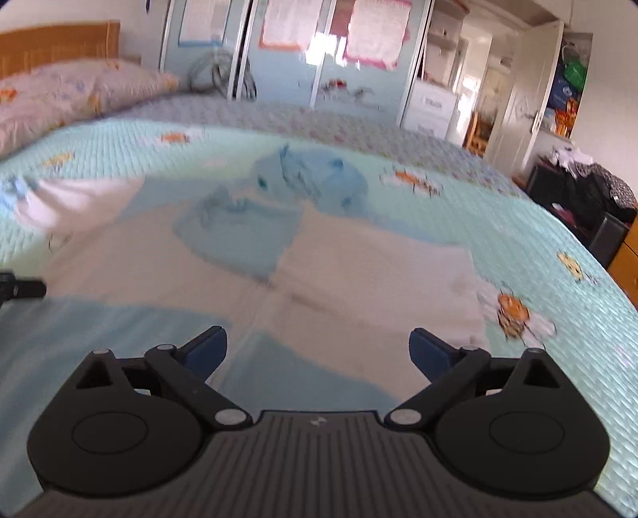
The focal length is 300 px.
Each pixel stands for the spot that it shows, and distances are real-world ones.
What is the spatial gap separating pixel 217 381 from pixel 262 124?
0.892 m

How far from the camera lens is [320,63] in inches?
76.40

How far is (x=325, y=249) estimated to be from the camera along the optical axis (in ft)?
1.140

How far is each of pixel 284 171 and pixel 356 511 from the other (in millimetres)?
542

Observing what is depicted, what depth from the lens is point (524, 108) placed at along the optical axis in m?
1.984

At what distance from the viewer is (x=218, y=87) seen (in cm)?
206.9

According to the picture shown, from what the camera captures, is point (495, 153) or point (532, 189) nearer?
point (532, 189)

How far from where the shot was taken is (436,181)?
71.2cm

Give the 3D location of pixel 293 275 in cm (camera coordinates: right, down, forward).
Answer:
(-2.8, 1.6, 30.2)

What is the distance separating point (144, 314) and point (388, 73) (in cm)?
236.5

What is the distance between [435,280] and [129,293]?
1.095ft

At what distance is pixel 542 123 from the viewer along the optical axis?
182.5 centimetres

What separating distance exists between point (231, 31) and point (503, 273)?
99.04 inches

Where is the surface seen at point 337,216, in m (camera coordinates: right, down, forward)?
(0.023, -0.061, 0.416)

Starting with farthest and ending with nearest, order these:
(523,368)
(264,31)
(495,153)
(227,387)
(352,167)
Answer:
(495,153) > (264,31) > (352,167) > (227,387) > (523,368)

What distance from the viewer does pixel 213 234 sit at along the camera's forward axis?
1.103ft

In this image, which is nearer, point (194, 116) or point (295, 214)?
point (295, 214)

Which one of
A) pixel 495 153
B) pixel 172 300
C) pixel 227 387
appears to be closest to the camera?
pixel 227 387

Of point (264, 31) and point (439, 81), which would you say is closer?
point (264, 31)

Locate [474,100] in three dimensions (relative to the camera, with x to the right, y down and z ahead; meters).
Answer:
(2.142, -2.236, 3.313)

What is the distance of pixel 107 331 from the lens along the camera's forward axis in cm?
19.7

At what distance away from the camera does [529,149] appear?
1911 mm

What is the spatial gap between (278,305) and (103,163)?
1.772 ft
